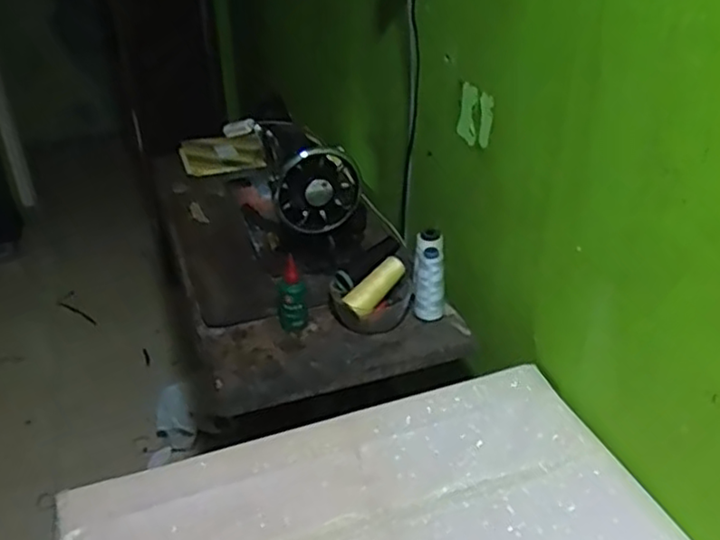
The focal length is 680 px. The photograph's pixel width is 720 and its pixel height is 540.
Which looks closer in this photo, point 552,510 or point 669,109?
point 669,109

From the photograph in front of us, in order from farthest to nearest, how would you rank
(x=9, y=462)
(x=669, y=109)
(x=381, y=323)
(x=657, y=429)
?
(x=9, y=462) → (x=381, y=323) → (x=657, y=429) → (x=669, y=109)

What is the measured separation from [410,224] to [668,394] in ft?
1.830

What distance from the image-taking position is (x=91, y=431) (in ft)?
5.965

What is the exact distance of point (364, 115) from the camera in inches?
57.66

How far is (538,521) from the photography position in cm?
73.1

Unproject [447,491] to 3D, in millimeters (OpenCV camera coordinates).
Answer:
(98, 248, 766)

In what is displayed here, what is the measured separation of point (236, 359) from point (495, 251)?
15.78 inches

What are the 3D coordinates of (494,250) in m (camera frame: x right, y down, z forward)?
(0.197, -0.028, 0.998)

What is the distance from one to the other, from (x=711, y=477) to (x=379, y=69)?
0.889m

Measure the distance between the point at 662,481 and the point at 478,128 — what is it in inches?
19.69

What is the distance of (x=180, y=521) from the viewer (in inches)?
28.77

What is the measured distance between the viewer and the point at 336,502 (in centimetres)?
74.9

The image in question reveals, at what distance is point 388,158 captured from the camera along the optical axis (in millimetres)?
1335

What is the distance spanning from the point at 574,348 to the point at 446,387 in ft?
0.556

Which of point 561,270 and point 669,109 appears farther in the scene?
point 561,270

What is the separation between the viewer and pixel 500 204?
0.984m

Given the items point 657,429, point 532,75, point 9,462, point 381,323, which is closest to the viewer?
point 657,429

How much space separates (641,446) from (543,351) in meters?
0.191

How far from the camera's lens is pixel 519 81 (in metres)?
0.848

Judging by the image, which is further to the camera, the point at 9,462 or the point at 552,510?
the point at 9,462

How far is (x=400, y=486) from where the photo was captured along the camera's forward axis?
76.9cm

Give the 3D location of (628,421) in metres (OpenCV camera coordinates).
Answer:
(0.312, 0.177, 0.797)
